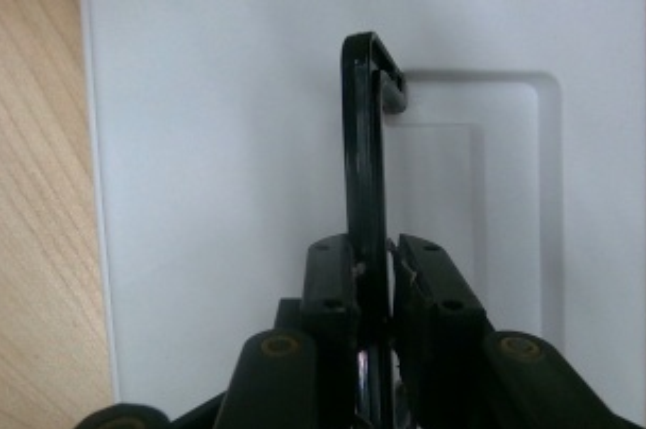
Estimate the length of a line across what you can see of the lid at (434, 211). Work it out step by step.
Physical size ≈ 17.3 cm
Edges: (98, 211), (644, 211)
Size in pixels = 644 − 98 = 546 px
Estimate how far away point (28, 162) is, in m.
0.149
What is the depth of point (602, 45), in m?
0.147
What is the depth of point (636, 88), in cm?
15.0
